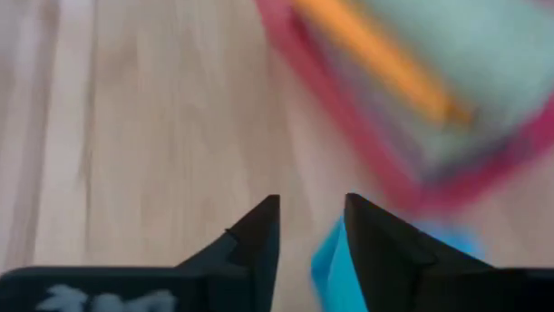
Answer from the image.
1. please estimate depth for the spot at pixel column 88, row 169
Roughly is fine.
roughly 0.27 meters
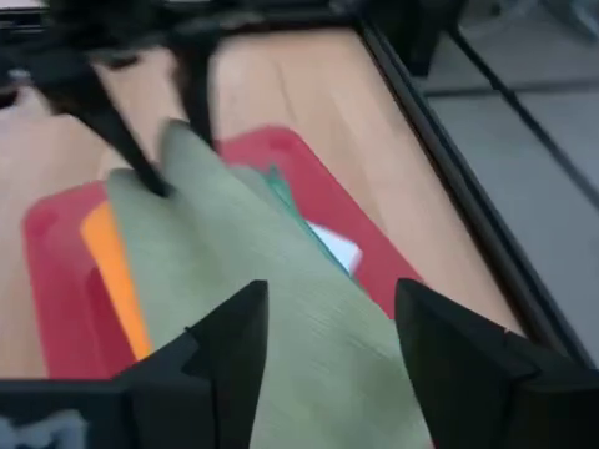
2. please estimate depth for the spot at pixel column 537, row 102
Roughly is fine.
roughly 1.95 meters
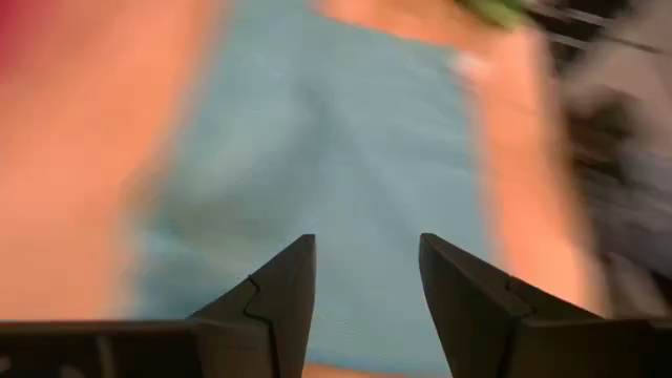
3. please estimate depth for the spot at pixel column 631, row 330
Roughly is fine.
roughly 0.04 meters
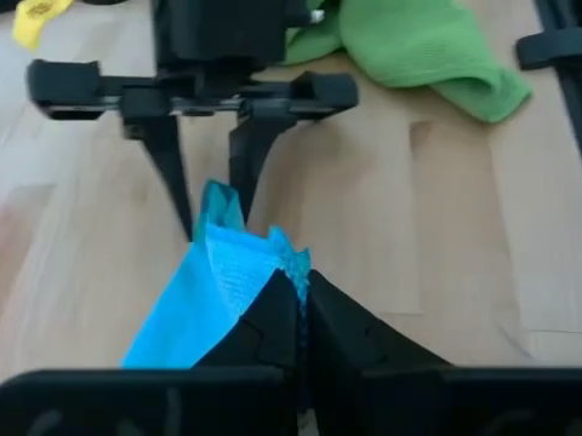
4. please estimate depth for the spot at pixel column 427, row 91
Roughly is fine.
roughly 0.29 meters
